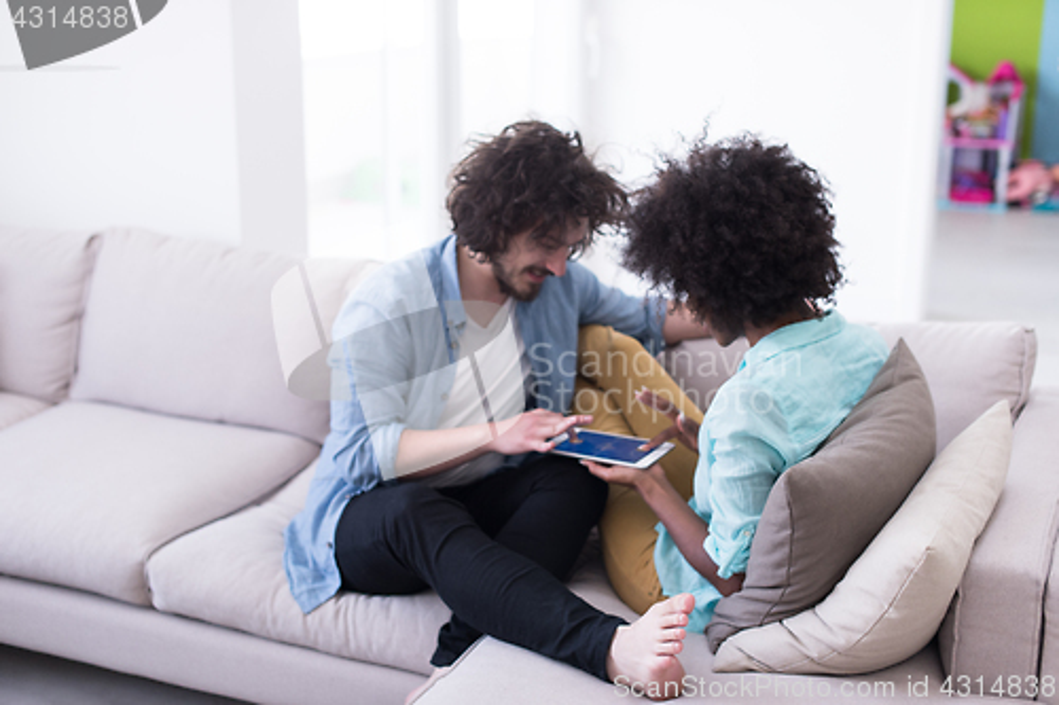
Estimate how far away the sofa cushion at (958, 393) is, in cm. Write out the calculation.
Edges: (875, 329), (1032, 329)
Physical span: about 29.8 cm
Apparent span = 1032 - 875 = 157 px
Focal length: about 890 px
Distance from the camera = focal length * physical span / apparent span = 890 * 29.8 / 157 = 168.9 cm
